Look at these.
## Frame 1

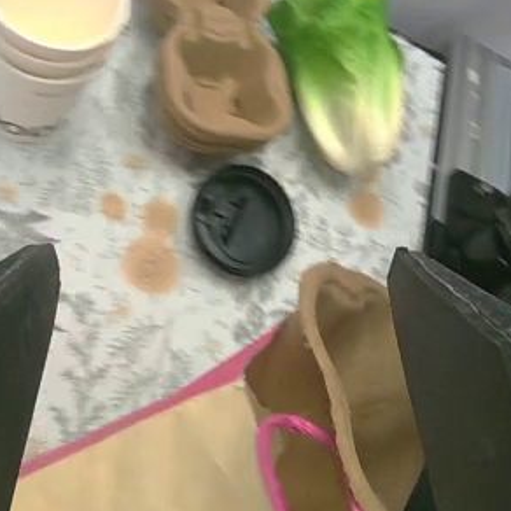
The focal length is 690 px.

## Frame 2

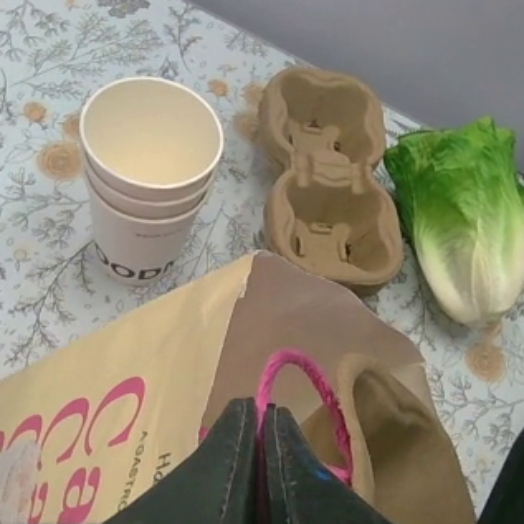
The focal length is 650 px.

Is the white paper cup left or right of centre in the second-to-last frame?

Left.

